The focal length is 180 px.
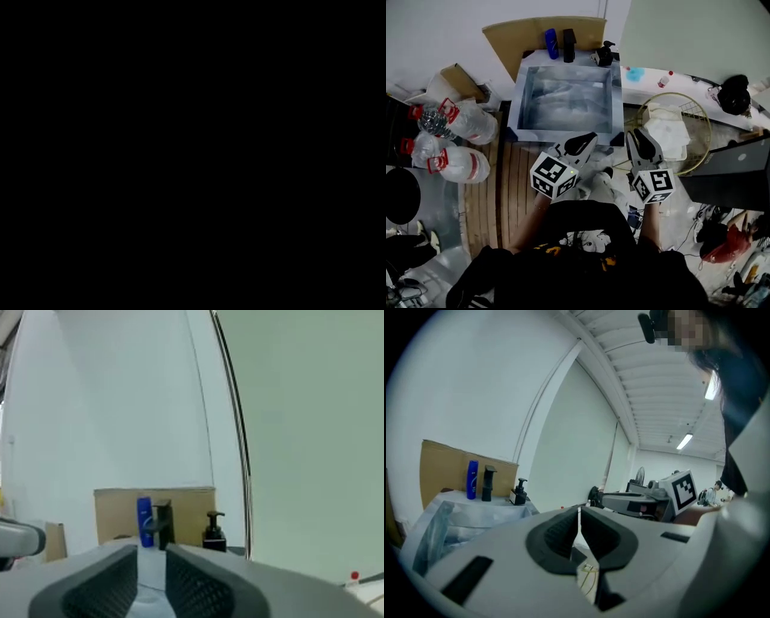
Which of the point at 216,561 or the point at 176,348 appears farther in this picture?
the point at 176,348

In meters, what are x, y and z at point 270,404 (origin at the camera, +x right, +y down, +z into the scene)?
(0.335, -0.245, 0.722)

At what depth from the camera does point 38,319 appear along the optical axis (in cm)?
114.8

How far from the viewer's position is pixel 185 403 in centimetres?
67.7

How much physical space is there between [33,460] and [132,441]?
1014 mm

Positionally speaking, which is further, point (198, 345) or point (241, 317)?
point (241, 317)

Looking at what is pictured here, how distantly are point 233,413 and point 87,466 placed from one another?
2.506 feet

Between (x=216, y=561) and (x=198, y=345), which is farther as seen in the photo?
(x=198, y=345)

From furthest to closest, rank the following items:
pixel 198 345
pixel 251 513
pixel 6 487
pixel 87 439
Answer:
pixel 6 487 > pixel 87 439 > pixel 251 513 > pixel 198 345

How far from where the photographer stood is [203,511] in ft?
2.014

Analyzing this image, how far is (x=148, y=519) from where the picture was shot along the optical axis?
0.587 m

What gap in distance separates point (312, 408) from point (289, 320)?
450 mm

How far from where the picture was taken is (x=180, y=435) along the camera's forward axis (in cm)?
68.3

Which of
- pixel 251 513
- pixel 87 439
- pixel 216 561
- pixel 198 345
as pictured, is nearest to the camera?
pixel 216 561

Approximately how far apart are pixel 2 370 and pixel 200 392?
476.5cm

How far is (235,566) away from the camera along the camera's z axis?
3.15 inches

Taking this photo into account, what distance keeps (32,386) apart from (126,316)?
3.657 feet

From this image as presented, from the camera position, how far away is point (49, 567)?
0.056m

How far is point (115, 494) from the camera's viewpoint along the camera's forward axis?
0.743 m

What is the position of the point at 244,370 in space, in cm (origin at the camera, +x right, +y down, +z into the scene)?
(24.7, -41.3, 74.5)

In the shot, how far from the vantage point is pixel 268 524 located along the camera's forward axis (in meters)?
0.706

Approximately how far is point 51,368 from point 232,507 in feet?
5.080

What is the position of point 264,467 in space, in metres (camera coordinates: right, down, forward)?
(0.293, 0.015, 0.719)
